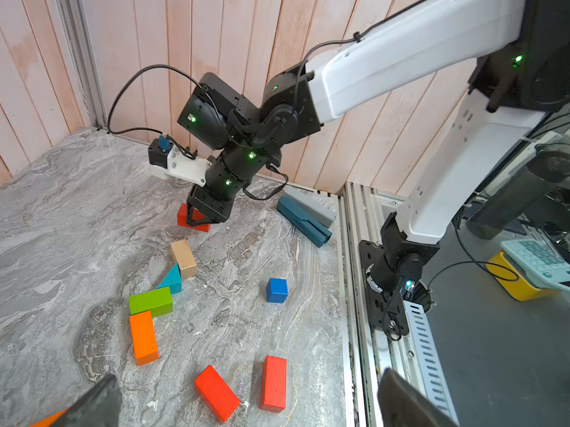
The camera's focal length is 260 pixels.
- How far is the fingertip position from the green block located at (x=156, y=301) (meters)?
- 0.330 metres.
- How far is the fingertip position from the blue cube located at (x=277, y=284) (meters)?
- 0.359 metres.
- How far is the fingertip position from the red wooden brick located at (x=221, y=400) (meters)?
- 0.276 metres.
- How far is the fingertip position from the orange brick located at (x=140, y=321) (meters)?
- 0.321 metres.
